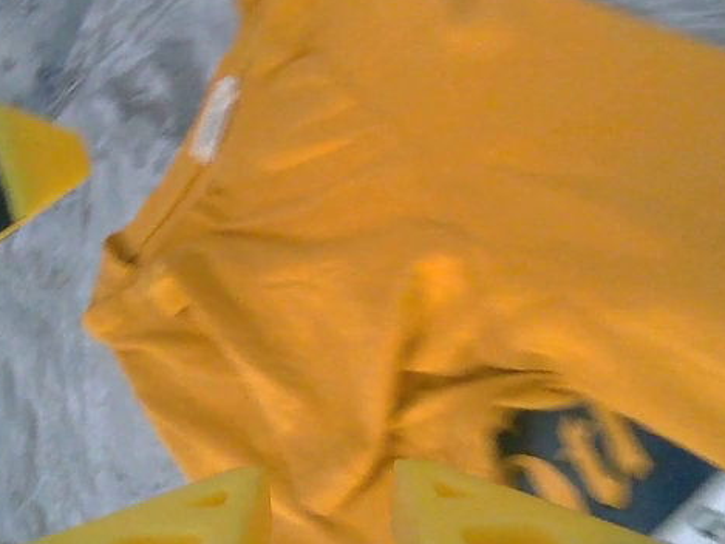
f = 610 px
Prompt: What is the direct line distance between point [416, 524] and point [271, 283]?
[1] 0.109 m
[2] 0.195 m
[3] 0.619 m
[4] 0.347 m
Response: 2

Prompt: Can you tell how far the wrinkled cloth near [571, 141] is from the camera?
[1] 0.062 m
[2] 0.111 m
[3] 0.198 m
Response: 3

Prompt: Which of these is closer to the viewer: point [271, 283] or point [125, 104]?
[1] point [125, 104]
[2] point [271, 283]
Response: 2

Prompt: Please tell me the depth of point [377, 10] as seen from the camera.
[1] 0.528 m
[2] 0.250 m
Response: 2

